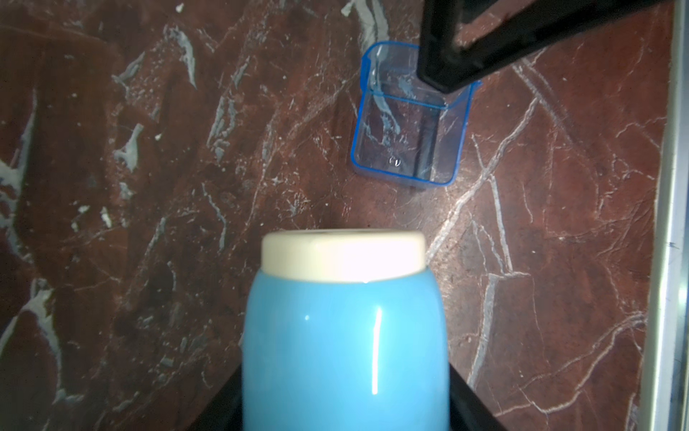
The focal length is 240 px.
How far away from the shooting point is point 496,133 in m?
0.14

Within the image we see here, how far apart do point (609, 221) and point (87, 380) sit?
302mm

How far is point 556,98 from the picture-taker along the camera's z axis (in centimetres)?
14.3

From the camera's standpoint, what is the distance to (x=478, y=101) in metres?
0.14

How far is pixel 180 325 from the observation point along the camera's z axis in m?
0.13

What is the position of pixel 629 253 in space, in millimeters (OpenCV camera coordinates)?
(163, 21, 137)

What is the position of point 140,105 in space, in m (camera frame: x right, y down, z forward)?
(-0.119, -0.060, 0.141)

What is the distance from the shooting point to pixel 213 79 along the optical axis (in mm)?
142

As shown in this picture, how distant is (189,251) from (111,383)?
77mm

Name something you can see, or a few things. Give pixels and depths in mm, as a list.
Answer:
- pencil sharpener [345, 336]: 51 mm

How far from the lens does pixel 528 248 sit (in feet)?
0.45

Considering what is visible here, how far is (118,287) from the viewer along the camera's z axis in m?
0.13

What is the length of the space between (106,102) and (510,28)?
0.20m

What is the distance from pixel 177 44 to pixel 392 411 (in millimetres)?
196

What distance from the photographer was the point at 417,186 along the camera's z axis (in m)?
0.14
